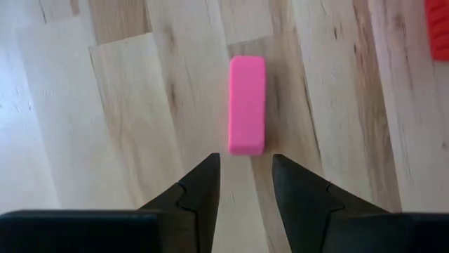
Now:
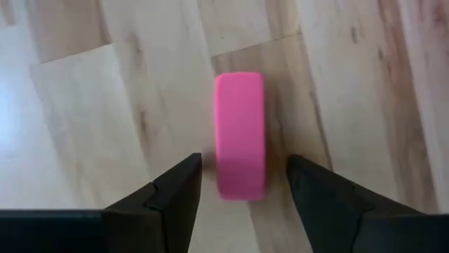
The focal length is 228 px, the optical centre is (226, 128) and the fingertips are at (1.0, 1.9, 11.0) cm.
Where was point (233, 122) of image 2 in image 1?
[243, 95]
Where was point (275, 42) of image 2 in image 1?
[276, 36]
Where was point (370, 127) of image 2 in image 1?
[345, 104]
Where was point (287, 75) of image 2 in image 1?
[284, 62]
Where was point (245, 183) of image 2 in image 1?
[248, 138]
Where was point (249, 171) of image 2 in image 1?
[252, 131]
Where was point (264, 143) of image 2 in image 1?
[264, 111]
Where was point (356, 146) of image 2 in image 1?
[334, 118]
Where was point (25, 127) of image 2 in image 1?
[82, 96]
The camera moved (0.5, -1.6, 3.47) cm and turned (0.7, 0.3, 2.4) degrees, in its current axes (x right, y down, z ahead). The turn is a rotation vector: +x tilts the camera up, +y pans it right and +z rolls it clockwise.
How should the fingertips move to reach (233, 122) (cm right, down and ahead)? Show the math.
In image 1: (243, 95)
Lens distortion: small
Corrected for the turn = (243, 95) rotated by (-0.7, -0.3, -2.4) degrees = (240, 97)
Disparity in y = 97 - 122 = -25 px
Pixels from centre = 97 - 128 = -31 px
Depth = (focal length * move down - pixels from centre * move ahead) / disparity = (228 * (-1.6) - (-31) * 3.47) / (-25) = (-364.8 - (-107.57)) / (-25) = -257.23 / (-25) = 10.3 cm
Right of the camera = (x - centre x) * depth / focal length = (233 - 226) * 10.3 / 228 = 0.3 cm
Down from the camera = (y - centre y) * depth / focal length = (122 - 128) * 10.3 / 228 = -0.3 cm
Offset = (right, down, depth) - fingertips = (0.3, -0.3, 10.3) - (1.0, 1.9, 11.0) = (-0.7, -2.2, -0.7) cm
Would closing now pinch that exact spot? no
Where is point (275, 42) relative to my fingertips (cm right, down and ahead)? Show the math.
In image 1: (276, 36)
Lens distortion: small
Corrected for the turn = (276, 36) rotated by (-0.7, -0.3, -2.4) degrees = (271, 37)
Disparity in y = 37 - 42 = -5 px, too small to triangulate
Depth ≈ 10.5 cm
Right of the camera = (x - centre x) * depth / focal length = (275 - 226) * 10.5 / 228 = 2.3 cm
Down from the camera = (y - centre y) * depth / focal length = (42 - 128) * 10.5 / 228 = -4.0 cm
Offset = (right, down, depth) - fingertips = (2.3, -4.0, 10.5) - (1.0, 1.9, 11.0) = (1.3, -5.9, -0.5) cm
Would closing now pinch that exact spot? no
